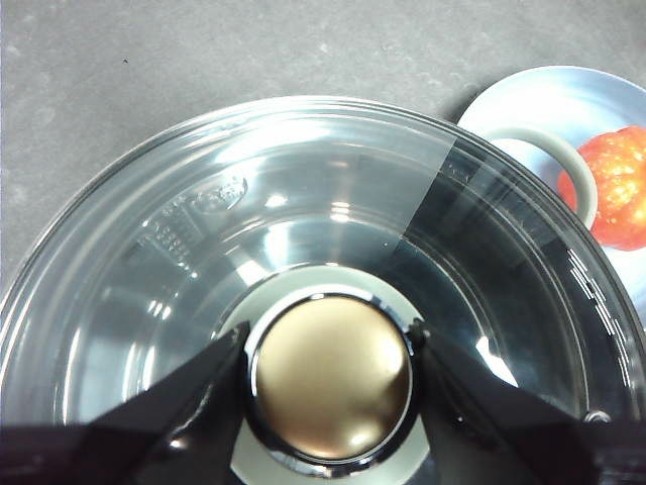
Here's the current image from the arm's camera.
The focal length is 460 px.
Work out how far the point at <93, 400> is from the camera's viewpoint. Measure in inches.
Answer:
7.3
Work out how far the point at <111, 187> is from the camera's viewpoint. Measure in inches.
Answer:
7.4
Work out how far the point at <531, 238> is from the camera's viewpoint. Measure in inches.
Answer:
7.7
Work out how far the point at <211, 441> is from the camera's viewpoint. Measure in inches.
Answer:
3.7
